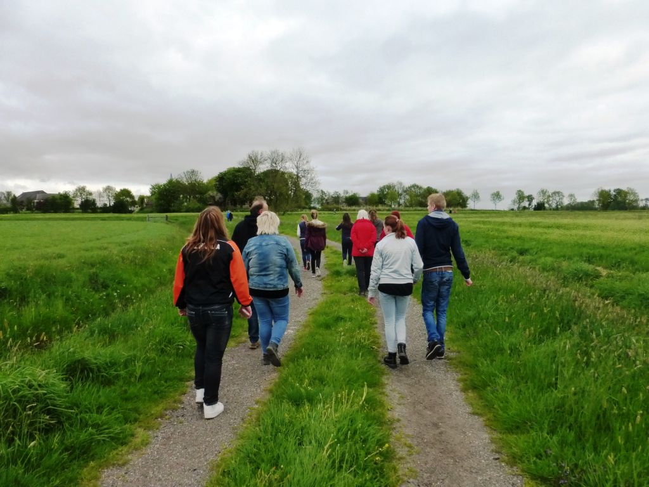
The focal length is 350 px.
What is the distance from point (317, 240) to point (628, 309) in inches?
373

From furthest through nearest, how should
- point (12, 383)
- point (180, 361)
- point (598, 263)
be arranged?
1. point (598, 263)
2. point (180, 361)
3. point (12, 383)

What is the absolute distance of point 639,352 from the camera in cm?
450

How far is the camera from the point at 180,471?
10.5ft

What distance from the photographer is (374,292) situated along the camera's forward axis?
5.75 m

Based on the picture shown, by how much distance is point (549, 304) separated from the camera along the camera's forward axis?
22.8 feet

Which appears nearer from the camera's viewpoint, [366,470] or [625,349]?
[366,470]

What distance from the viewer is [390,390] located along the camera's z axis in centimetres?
468

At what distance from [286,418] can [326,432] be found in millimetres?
537

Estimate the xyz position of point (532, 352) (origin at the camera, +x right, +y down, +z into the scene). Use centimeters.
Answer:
(294, 154, 492)

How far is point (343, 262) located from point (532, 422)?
446 inches

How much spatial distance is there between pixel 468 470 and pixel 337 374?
1879mm

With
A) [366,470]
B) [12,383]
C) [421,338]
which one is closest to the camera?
[366,470]

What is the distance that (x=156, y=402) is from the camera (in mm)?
4379

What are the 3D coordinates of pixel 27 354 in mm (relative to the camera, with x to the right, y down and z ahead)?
(-4352, 1621, 5113)

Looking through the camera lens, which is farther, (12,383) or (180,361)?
(180,361)

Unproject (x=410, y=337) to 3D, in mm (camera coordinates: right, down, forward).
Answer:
(1660, 1819, 6742)

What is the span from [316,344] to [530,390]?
3148 millimetres

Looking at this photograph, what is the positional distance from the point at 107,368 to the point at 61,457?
1.68 metres

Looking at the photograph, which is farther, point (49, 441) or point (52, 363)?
point (52, 363)

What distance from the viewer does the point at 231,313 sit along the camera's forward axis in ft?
14.0

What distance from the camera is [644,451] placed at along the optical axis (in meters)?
3.04

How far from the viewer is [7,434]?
3.22 meters
